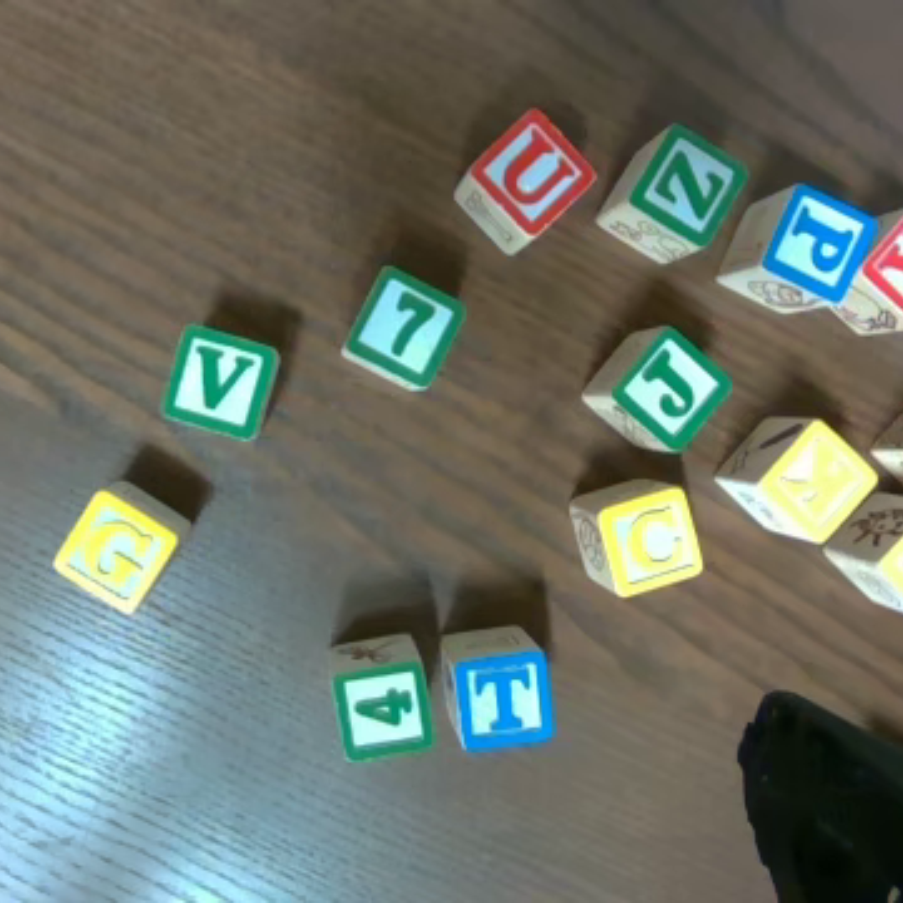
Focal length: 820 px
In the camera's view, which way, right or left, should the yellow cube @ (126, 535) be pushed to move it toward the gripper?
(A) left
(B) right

B

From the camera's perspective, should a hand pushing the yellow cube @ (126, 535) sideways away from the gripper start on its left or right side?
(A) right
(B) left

A

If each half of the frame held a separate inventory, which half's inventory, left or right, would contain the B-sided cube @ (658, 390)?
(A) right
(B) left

A

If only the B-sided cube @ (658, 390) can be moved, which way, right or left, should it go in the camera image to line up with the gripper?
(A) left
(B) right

A

